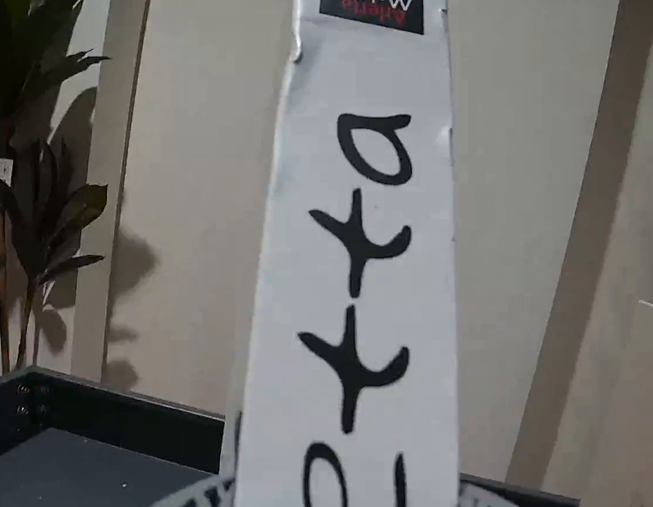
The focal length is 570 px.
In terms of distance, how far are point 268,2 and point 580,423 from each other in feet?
4.976

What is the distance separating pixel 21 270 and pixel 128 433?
51.71 inches

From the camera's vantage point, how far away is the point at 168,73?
172.6 centimetres

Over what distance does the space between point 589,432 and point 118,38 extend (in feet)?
5.778

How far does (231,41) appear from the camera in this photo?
1684mm

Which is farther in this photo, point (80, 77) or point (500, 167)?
point (80, 77)

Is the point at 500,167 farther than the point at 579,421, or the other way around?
the point at 579,421

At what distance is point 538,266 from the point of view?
4.554 feet

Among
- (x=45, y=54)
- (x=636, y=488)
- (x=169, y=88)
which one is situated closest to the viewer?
(x=636, y=488)

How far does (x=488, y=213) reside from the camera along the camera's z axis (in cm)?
140.2

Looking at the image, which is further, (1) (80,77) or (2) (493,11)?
(1) (80,77)

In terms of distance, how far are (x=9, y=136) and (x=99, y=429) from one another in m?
1.260

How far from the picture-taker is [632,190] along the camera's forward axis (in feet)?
4.997

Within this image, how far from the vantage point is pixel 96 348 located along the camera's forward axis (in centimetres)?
175.6

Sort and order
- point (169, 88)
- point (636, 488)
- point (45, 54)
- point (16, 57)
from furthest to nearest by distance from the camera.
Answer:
point (169, 88)
point (45, 54)
point (16, 57)
point (636, 488)

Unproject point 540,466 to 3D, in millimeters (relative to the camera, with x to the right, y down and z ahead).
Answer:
(637, 625, 1591)

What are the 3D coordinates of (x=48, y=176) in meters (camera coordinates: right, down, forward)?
(-0.768, -0.218, 1.554)

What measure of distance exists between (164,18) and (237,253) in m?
0.733

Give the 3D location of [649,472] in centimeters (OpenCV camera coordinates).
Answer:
(11.8, 7.8, 18.9)

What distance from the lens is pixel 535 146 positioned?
1375mm

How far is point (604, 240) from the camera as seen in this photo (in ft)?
5.061

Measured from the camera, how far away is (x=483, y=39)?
1.382m

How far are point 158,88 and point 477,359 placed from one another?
3.998 ft
